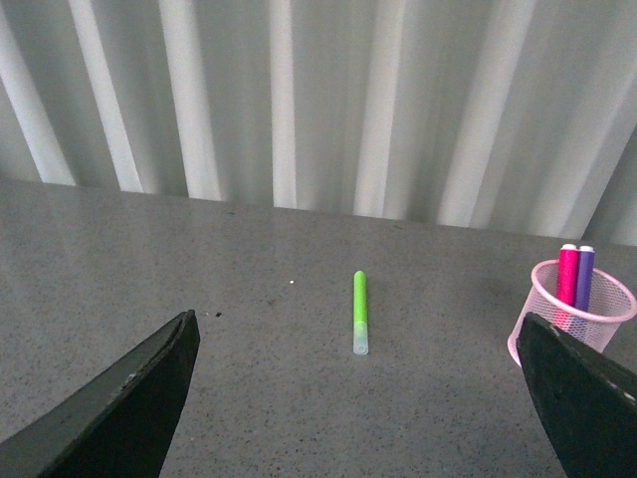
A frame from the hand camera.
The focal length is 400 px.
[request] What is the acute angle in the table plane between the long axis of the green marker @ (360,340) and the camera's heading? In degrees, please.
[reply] 3 degrees
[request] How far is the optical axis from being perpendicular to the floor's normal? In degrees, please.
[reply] 31 degrees
